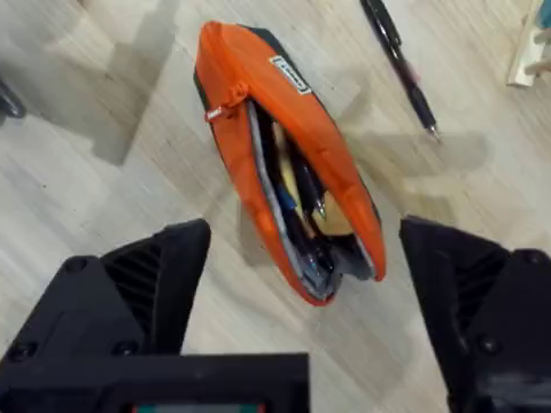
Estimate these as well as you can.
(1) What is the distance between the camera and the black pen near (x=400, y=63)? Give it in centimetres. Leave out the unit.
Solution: 34.7
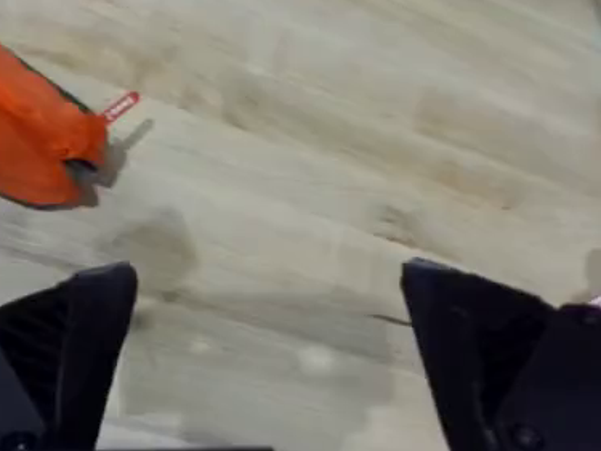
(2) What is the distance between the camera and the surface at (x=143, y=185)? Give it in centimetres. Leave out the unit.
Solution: 41.3
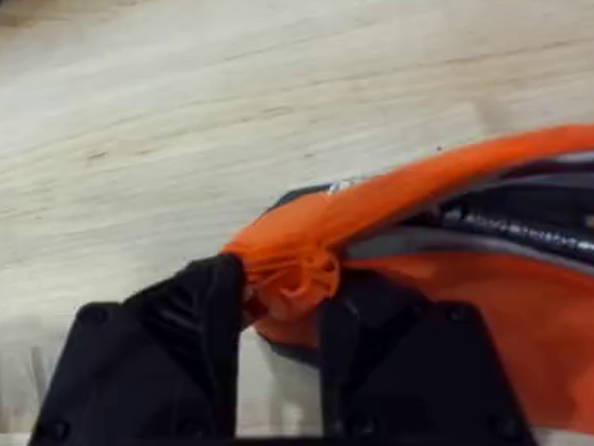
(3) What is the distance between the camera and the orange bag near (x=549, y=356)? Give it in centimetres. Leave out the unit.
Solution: 20.4
